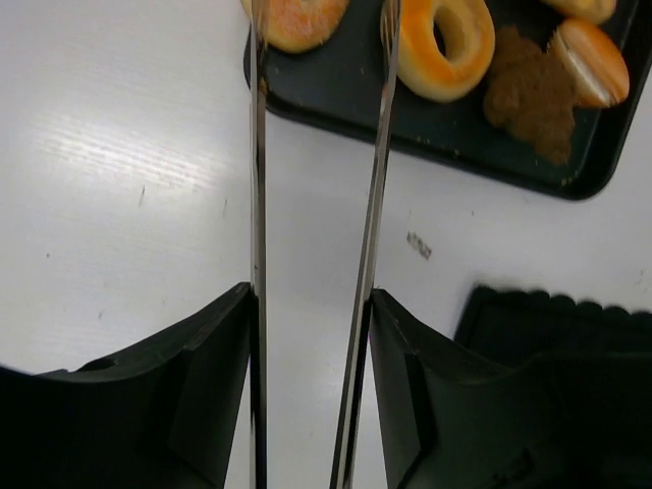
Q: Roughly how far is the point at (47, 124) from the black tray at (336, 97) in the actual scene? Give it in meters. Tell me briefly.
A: Around 0.218m.
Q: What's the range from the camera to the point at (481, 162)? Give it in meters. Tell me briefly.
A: Close to 0.357m.
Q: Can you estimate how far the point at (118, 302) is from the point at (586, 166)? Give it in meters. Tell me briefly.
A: About 0.437m.
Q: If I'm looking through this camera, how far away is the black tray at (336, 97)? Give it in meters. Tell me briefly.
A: Maybe 0.324m.
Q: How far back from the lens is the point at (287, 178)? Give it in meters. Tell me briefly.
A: About 0.330m.
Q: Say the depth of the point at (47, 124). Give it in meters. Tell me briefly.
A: 0.290m, roughly.
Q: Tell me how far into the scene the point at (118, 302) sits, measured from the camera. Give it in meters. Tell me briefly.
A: Somewhere near 0.323m.
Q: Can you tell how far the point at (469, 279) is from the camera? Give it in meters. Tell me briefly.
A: Somewhere near 0.380m.
